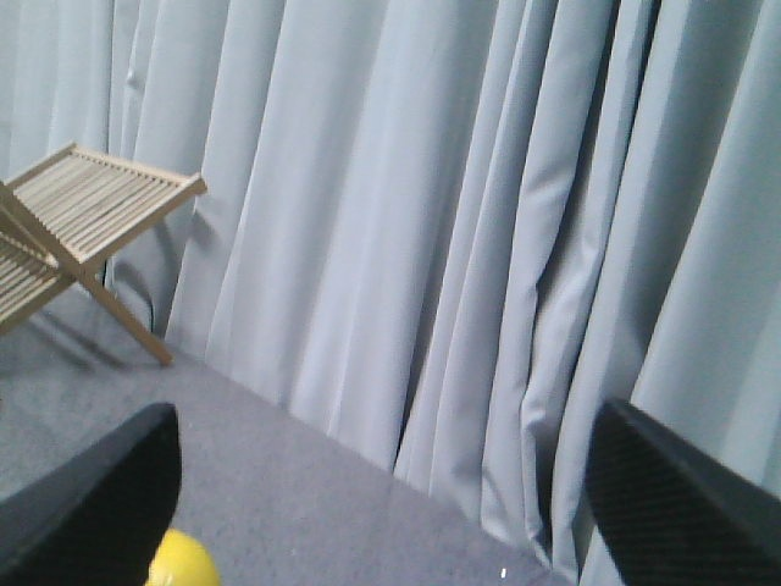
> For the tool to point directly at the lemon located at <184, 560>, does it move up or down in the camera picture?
down
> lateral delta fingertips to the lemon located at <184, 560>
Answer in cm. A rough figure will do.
left by 12 cm
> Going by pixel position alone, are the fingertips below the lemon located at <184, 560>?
no
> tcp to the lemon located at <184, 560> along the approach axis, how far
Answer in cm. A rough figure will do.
about 17 cm
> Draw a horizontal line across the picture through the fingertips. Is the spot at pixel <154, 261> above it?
yes
